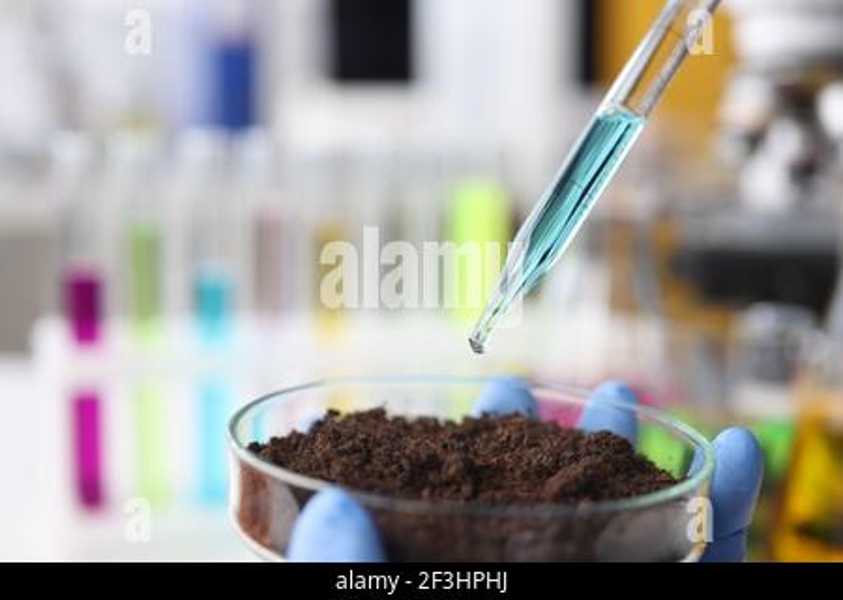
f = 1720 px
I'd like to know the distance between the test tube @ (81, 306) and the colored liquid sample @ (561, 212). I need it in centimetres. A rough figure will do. About 40 centimetres.
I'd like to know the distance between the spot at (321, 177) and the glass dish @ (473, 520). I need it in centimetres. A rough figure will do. About 51 centimetres.
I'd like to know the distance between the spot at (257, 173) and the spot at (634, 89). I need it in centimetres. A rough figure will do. About 44 centimetres.
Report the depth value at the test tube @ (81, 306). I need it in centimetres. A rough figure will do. About 72 centimetres.
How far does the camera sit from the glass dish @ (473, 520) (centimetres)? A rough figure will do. About 30 centimetres.
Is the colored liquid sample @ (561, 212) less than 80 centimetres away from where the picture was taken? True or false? True.
